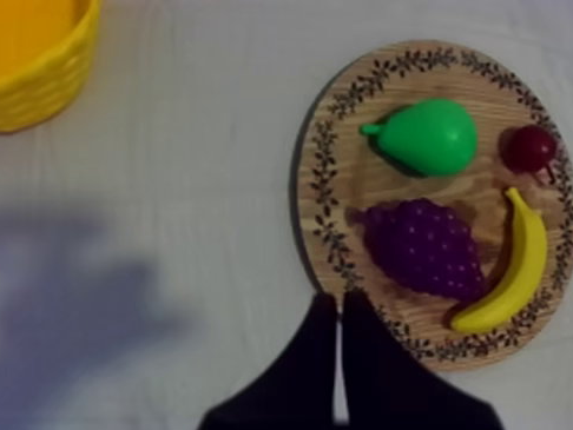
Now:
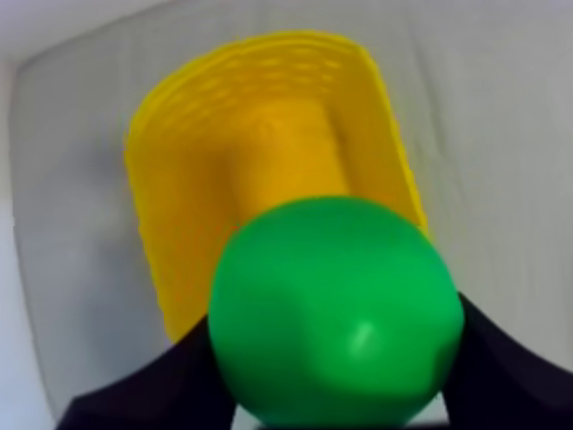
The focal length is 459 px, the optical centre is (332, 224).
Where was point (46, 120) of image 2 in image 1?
out of view
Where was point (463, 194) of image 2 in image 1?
[178, 38]
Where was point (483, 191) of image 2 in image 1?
[199, 38]
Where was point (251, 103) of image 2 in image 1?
out of view
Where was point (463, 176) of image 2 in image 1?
[182, 23]
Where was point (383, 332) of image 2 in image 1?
out of view
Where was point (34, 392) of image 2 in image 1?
out of view
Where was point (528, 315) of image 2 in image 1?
[226, 165]
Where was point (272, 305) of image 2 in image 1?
out of view
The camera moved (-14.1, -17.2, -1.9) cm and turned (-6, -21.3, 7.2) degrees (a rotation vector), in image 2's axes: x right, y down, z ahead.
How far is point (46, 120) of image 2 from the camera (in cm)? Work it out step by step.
Match in image 1: out of view, so can't triangulate
Depth ≈ 43.5 cm
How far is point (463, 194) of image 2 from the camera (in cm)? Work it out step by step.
Match in image 1: (178, 38)
Lens distortion: too large to triangulate
Depth ≈ 40.5 cm
